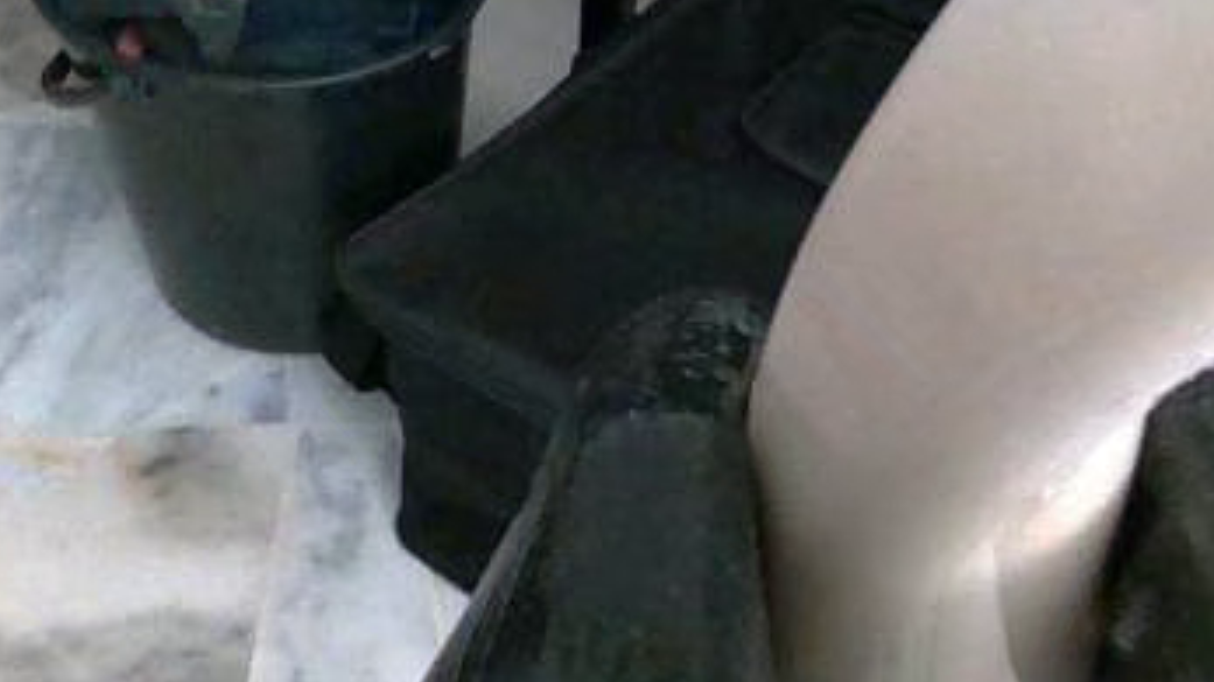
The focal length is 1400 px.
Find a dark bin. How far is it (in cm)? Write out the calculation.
Position in the image: (250, 169)
Edges: (57, 56), (460, 129)
Apparent size = sqrt((460 - 57)^2 + (129 - 56)^2) = 410 px
True size ≈ 26.3 cm
Depth = focal length * true size / apparent size = 1400 * 26.3 / 410 = 89.8 cm
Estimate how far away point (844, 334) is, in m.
0.067
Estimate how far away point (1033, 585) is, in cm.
7.0
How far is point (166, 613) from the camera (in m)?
0.869
